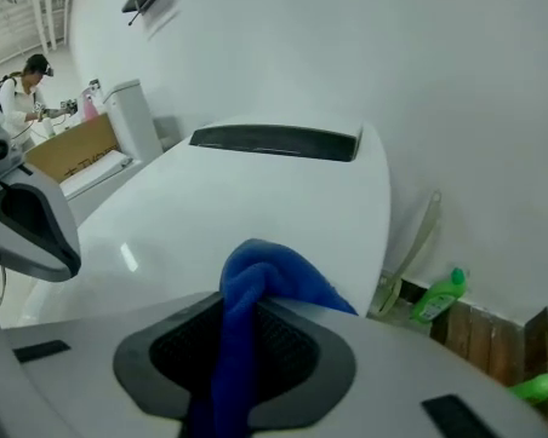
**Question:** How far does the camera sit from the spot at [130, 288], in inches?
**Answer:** 5.4

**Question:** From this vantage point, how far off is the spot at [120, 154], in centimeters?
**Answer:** 63.8

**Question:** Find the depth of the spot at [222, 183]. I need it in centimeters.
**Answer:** 22.1

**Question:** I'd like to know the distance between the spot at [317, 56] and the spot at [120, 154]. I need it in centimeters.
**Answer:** 86.8

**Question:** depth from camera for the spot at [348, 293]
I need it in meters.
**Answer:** 0.122

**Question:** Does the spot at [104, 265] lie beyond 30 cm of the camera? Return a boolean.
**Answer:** false

